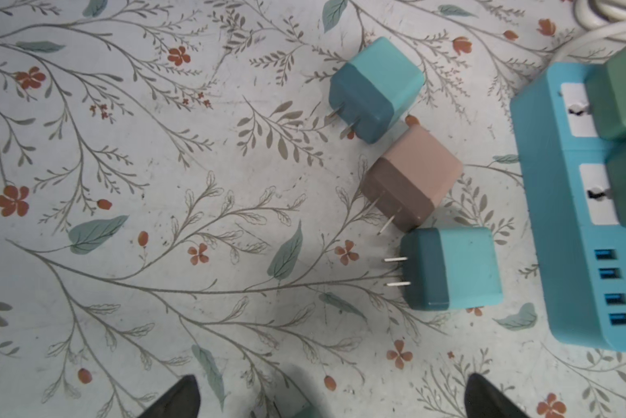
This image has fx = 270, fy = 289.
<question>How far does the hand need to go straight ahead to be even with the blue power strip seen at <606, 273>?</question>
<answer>To be level with the blue power strip seen at <606, 273>, the gripper must still advance 0.059 m.</answer>
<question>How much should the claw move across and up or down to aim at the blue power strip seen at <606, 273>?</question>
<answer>The alignment correction needed for the blue power strip seen at <606, 273> in the end effector's frame is 0.150 m right and 0.005 m up.</answer>
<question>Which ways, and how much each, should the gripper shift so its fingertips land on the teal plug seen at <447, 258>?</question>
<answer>For the jaws to reach the teal plug seen at <447, 258>, they need to travel 0.062 m right, 0.014 m up and 0.060 m forward.</answer>
